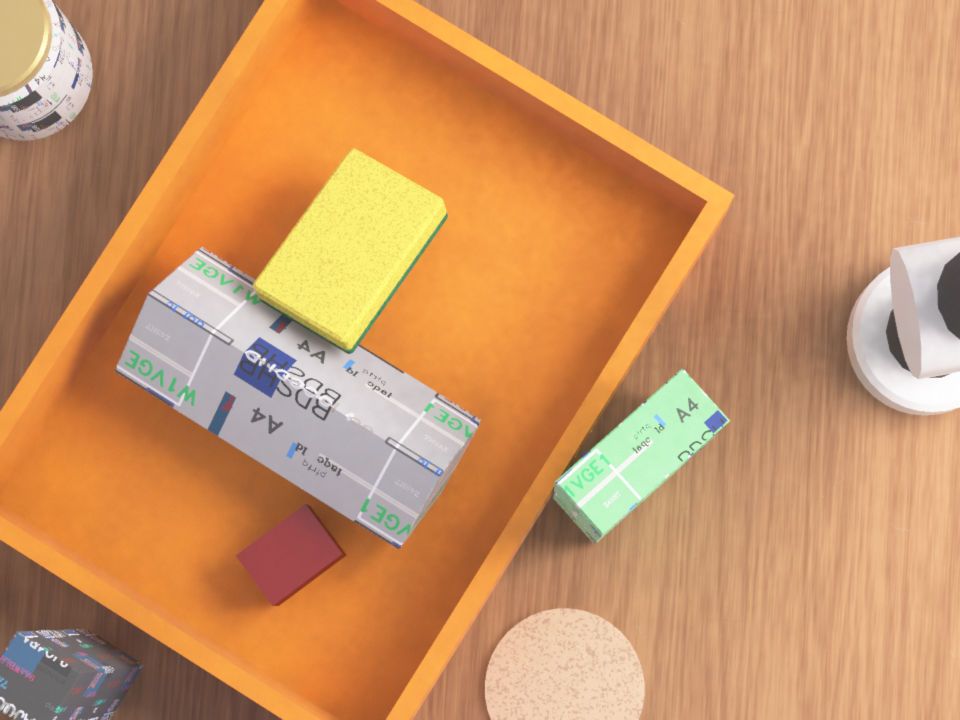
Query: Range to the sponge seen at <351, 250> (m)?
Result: 1.40 m or so.
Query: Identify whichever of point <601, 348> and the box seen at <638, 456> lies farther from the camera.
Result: My answer is point <601, 348>.
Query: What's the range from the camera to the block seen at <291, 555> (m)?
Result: I'd estimate 1.42 m.
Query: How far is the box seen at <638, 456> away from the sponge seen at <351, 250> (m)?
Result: My estimate is 0.24 m.
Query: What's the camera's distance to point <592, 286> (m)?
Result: 1.47 m from the camera.
